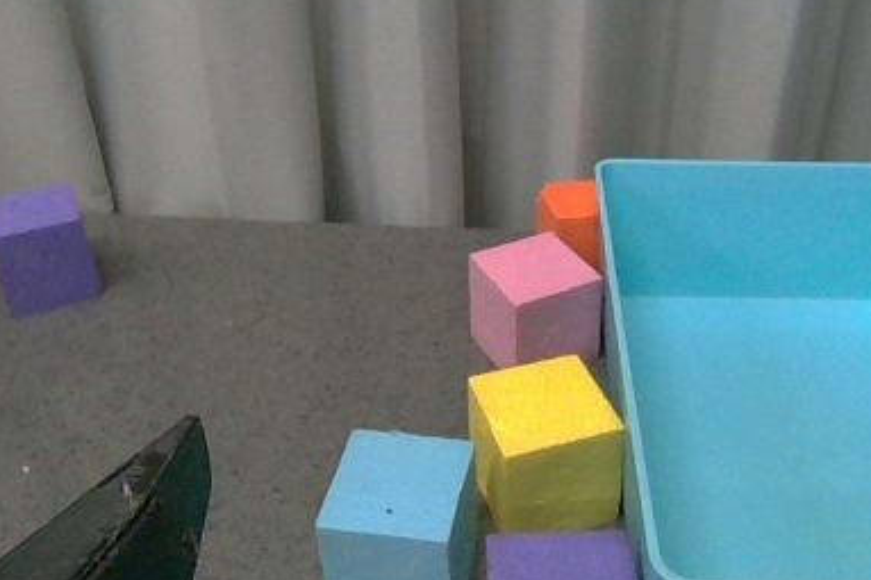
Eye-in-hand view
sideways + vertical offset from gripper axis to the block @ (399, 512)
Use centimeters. left 4.6 centimeters; down 22.3 centimeters
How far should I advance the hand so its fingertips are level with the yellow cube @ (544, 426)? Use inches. approx. 9.7 inches
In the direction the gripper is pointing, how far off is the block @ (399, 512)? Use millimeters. approx. 198 millimeters
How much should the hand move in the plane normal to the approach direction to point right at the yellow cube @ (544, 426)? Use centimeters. right 1.7 centimeters; down 21.8 centimeters
